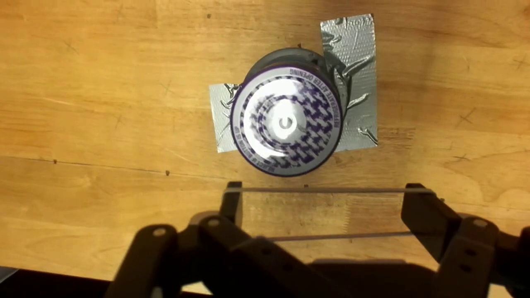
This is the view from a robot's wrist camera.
0.1 m: is the lid wider than that? (Y/N)
N

At what distance from the camera does the lid appear, in metres?
0.167

